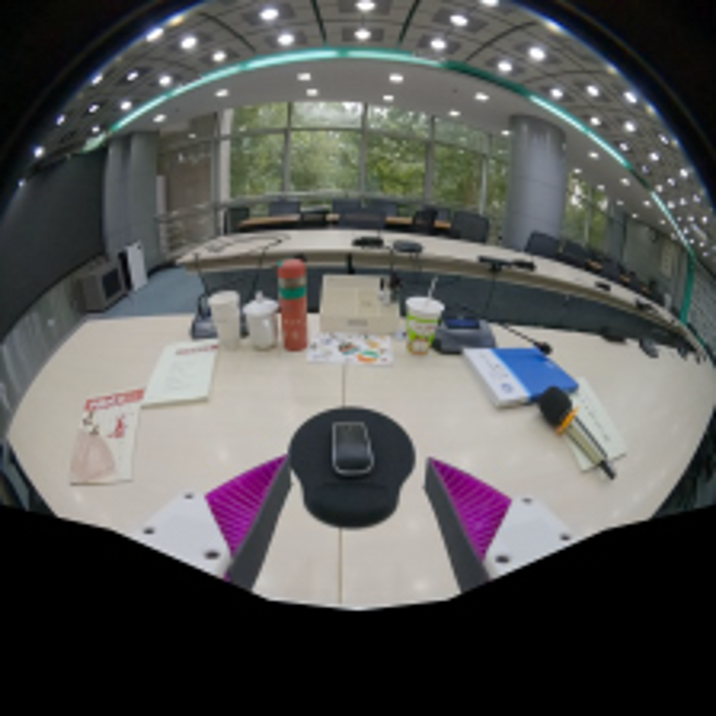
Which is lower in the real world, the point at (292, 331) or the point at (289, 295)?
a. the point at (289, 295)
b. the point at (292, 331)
b.
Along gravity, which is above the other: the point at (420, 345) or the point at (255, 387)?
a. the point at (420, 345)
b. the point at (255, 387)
a.
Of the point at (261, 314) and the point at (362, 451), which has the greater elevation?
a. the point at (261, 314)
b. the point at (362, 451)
a.
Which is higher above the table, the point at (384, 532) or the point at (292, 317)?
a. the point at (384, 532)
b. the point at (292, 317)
b.
